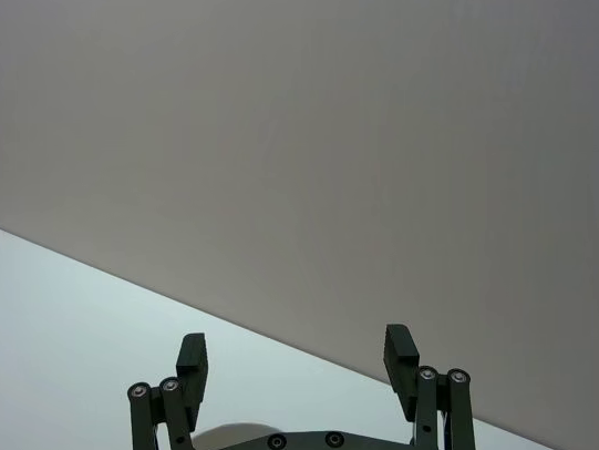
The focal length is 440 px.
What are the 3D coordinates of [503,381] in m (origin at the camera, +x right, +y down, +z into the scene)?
(0.175, 0.135, 0.382)

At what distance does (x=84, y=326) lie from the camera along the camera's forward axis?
490 millimetres

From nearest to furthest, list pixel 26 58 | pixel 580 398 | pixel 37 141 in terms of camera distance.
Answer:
pixel 580 398 < pixel 26 58 < pixel 37 141

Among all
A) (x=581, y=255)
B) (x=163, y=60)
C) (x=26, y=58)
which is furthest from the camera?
(x=26, y=58)

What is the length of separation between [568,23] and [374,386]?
1.124 feet

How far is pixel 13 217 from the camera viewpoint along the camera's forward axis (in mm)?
674

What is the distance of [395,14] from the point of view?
1.042 ft

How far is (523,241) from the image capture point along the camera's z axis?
33.2cm

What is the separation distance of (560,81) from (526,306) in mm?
170

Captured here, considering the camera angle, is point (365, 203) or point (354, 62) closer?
point (354, 62)

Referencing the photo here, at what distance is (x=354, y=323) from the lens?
43.7 cm

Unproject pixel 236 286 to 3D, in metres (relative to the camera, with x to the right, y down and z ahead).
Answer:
(-0.072, 0.070, 0.499)

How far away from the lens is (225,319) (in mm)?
524

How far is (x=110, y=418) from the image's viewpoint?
0.380m

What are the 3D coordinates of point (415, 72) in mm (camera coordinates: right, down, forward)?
(87, -114, 326)

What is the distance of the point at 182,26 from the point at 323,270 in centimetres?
27.1

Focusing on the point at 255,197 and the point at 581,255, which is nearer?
the point at 581,255

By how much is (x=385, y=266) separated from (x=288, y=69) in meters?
0.194

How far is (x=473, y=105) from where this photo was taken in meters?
0.316

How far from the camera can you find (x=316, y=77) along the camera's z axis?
36.4 cm

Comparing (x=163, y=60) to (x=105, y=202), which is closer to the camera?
(x=163, y=60)

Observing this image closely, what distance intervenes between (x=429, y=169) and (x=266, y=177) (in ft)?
0.512

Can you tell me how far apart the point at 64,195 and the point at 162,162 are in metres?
0.199
